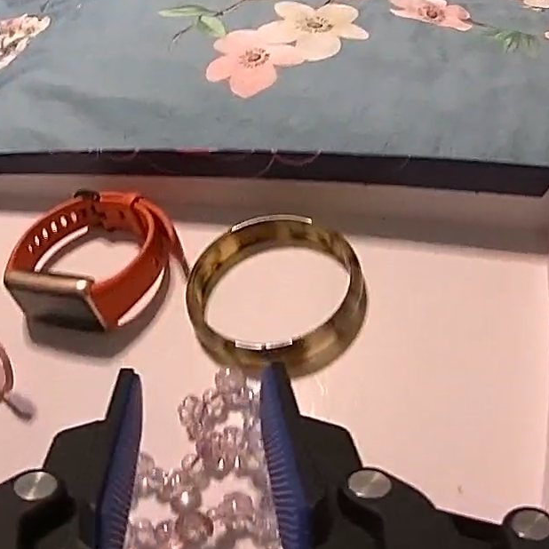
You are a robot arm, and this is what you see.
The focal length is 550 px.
Determine the physical width of the orange watch at (53, 299). (Unit: centimeters)
Answer: 6.8
Determine the distance from the tray at (463, 387) to the orange watch at (53, 299). (Unit: centimeters)
Answer: 14.4
